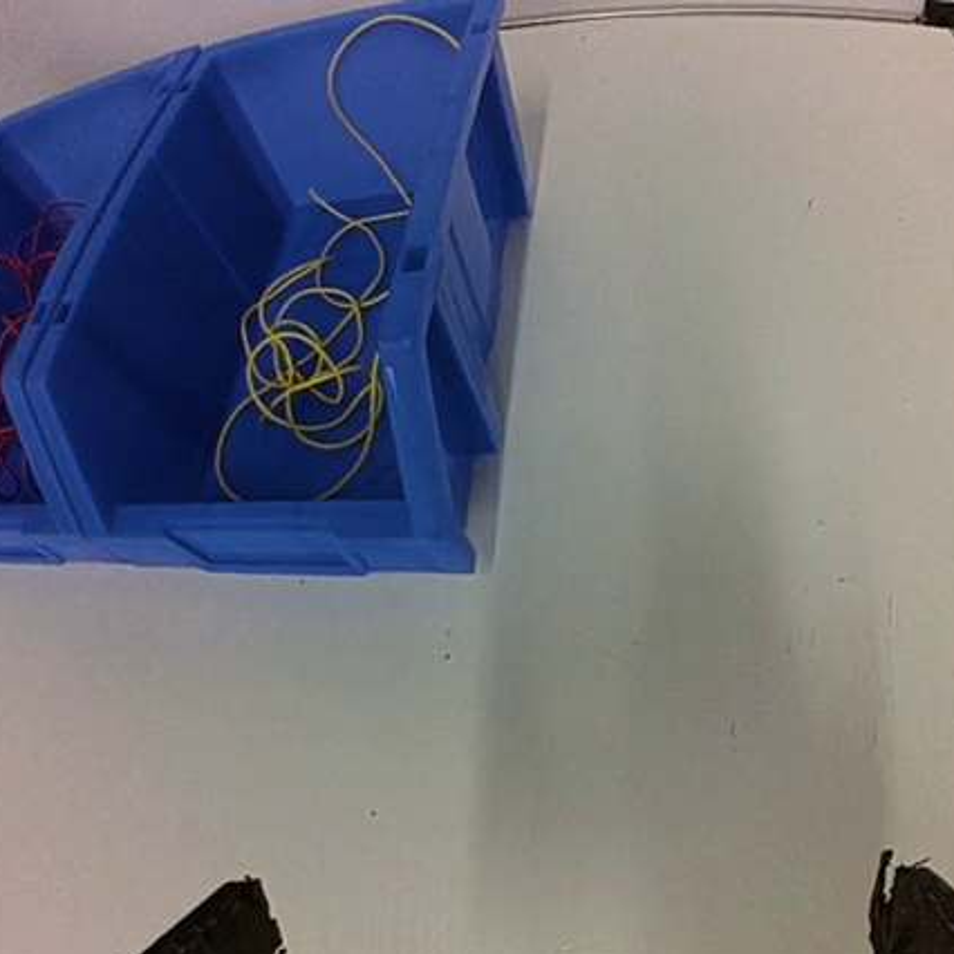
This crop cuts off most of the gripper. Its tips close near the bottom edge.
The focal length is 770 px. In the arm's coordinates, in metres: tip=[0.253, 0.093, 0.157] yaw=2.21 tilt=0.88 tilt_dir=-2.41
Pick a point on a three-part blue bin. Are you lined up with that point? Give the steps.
Three-part blue bin: at (193, 155)
Spot straight below the gripper: (628, 883)
Gap right in the picture ≈ -0.177 m
Gap up in the picture ≈ 0.288 m
Picture right, in the arm's axes = (cos(yaw), sin(yaw)) = (cos(2.21), sin(2.21)) = (-0.597, 0.803)
Picture up, in the arm's axes = (-sin(yaw), cos(yaw)) = (-0.803, -0.597)
Move = gap right * picture right + gap up * picture up = -0.177 * (-0.597, 0.803) + 0.288 * (-0.803, -0.597) = (-0.126, -0.314) m
Target = tip + move = (0.253, 0.093) + (-0.126, -0.314) = (0.127, -0.221) m
Distance to move = sqrt((-0.126)^2 + (-0.314)^2) = 0.338 m
Lined up (within 0.02 m)? 0.338 >= 0.02, so no
